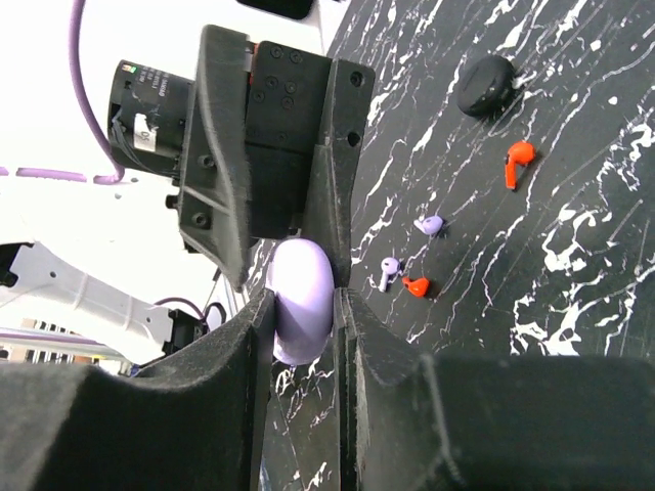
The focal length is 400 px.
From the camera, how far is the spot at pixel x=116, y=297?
467 millimetres

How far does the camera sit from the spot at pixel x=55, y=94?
615 millimetres

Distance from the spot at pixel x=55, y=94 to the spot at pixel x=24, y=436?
753 millimetres

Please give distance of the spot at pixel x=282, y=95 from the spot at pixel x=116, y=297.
371 millimetres

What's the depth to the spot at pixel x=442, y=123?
374 millimetres

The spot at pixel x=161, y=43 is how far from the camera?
628 millimetres

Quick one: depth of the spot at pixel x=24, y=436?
30 millimetres

